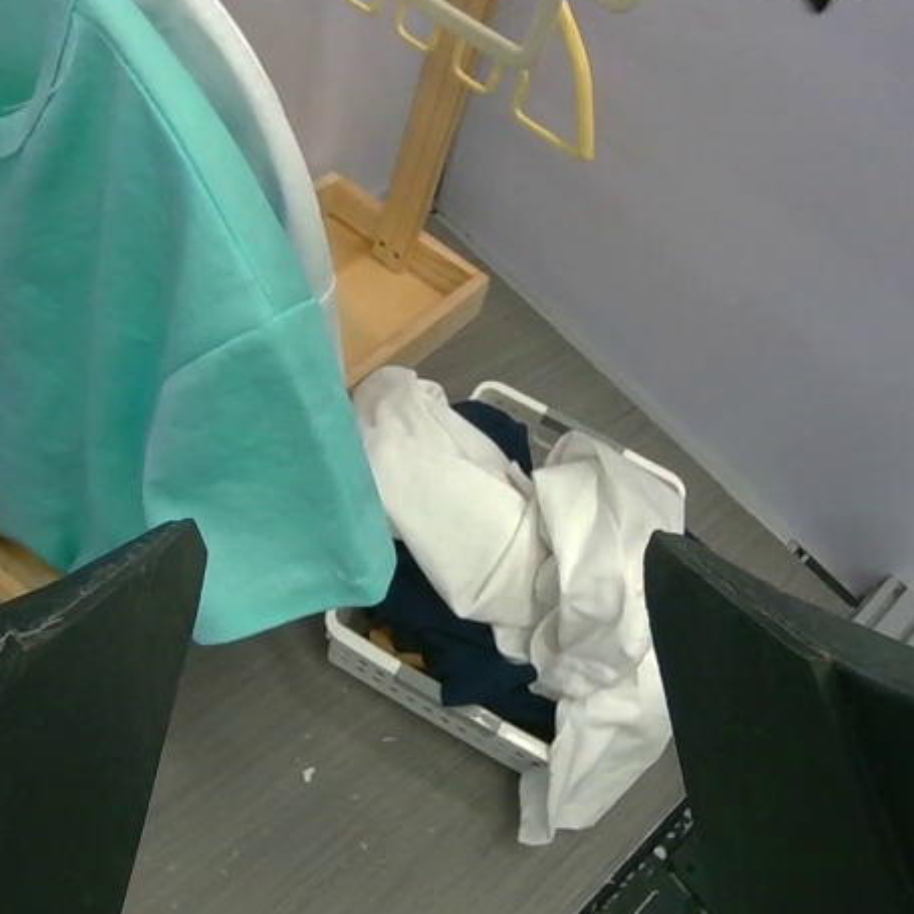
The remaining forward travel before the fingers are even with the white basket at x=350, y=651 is 16.9 cm.
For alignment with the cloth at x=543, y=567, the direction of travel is right.
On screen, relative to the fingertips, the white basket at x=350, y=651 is lower.
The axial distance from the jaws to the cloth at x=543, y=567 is 19.8 cm.
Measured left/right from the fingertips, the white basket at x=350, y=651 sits 5.9 cm left.
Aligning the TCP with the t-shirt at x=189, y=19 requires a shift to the left.
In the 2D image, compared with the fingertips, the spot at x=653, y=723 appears lower.
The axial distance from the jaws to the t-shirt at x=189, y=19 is 21.5 cm.
